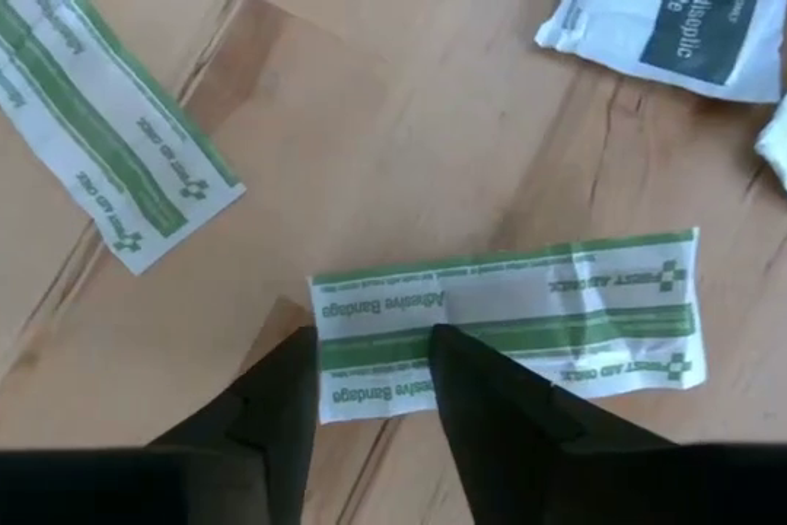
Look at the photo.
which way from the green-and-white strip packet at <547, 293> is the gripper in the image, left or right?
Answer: Left
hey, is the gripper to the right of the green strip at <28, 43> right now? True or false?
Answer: True
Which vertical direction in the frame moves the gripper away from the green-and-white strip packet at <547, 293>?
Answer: Down
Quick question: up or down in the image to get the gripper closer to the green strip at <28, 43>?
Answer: Up
